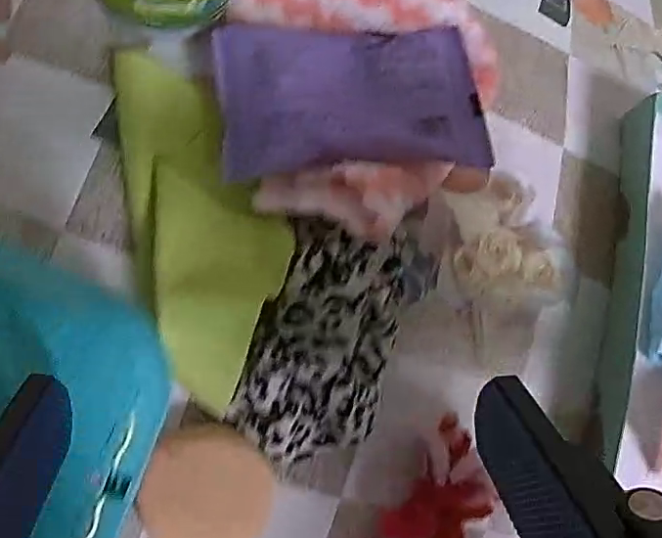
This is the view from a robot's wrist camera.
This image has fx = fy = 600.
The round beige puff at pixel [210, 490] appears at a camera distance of 7.6 in.
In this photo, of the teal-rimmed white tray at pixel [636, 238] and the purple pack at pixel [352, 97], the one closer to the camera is the purple pack.
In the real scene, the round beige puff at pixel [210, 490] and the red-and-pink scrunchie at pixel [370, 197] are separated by 4.5 in, point to point.
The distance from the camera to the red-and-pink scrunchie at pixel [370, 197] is 7.9 in.
